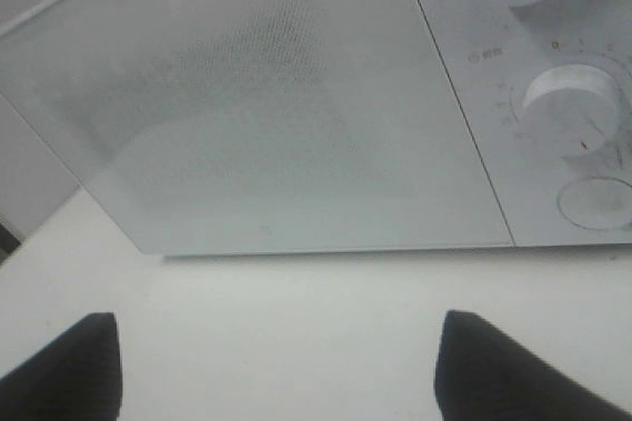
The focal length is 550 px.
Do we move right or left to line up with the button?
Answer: right
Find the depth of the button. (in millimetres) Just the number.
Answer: 277
